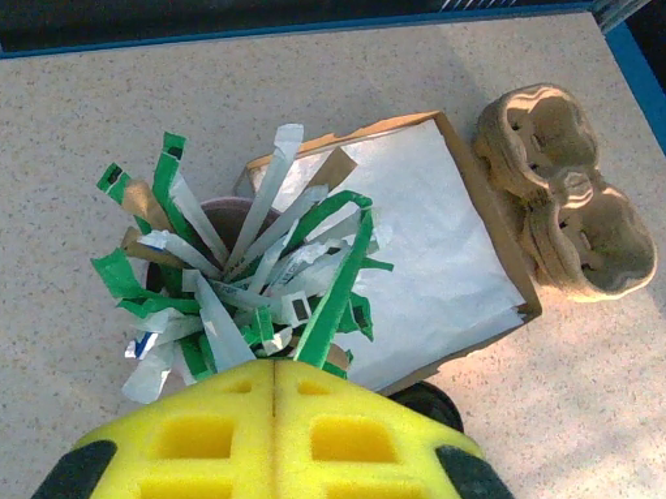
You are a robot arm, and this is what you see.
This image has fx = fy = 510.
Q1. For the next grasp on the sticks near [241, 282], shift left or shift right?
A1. left

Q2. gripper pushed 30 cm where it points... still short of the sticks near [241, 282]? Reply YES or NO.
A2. NO

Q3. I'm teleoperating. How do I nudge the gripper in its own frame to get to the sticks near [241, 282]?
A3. 1.7 cm to the left; 7.9 cm down; 14.2 cm forward

